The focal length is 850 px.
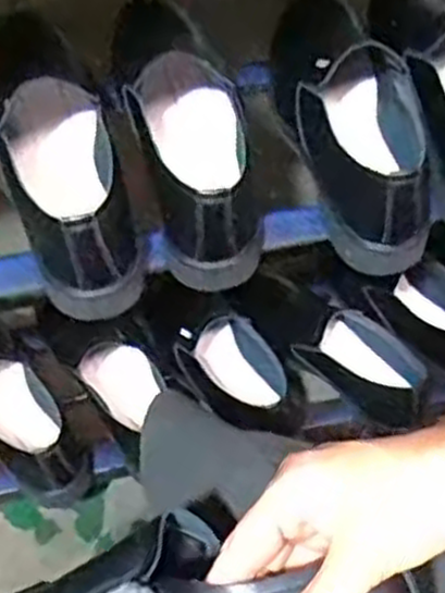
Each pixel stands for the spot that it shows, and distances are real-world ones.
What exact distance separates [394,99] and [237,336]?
31.9cm

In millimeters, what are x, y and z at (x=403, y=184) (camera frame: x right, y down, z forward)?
(123, -74, 587)

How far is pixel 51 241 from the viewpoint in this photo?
1.919 feet

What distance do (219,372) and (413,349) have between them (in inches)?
8.34

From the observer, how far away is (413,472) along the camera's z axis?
316 millimetres

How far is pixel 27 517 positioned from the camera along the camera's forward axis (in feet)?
3.093

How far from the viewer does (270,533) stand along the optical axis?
13.20 inches

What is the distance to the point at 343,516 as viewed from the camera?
0.319 metres

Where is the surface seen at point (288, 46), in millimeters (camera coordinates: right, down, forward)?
(58, -207, 761)

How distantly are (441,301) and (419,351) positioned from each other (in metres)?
0.078

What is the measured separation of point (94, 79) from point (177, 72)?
68 millimetres

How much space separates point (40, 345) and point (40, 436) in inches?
4.23

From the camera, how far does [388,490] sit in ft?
1.041

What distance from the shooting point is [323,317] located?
0.895 metres

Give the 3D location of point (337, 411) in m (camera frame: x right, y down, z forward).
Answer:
(0.125, 0.125, 0.906)

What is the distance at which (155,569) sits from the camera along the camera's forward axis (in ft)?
1.156

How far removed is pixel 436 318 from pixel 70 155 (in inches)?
18.19

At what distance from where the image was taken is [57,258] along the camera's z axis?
0.600 metres
